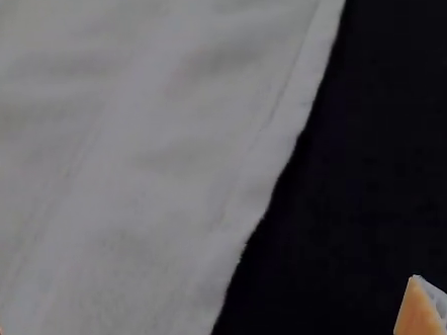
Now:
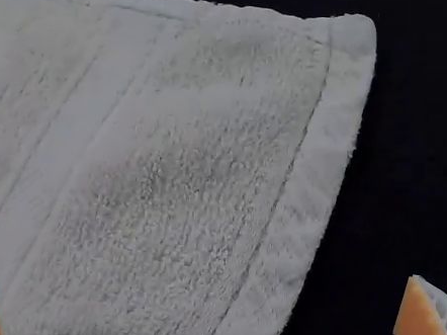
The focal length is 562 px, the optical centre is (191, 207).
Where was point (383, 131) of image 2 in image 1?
[357, 42]
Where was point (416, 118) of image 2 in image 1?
[378, 35]
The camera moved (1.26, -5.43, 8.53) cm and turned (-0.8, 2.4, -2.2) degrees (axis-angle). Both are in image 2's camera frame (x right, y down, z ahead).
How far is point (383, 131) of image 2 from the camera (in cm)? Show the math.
Match in image 1: (357, 42)
Lens distortion: too large to triangulate
Estimated depth ≈ 15.5 cm
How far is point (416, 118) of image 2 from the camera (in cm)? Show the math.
Match in image 1: (378, 35)
Lens distortion: too large to triangulate
Estimated depth ≈ 15.4 cm
